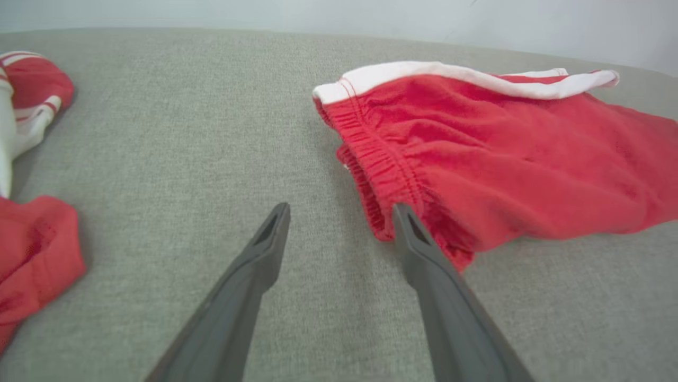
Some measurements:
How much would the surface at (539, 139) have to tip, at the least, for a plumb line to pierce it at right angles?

21 degrees

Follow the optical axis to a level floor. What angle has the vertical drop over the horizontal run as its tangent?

59 degrees

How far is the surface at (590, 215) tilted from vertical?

57 degrees

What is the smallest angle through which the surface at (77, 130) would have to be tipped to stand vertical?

90 degrees

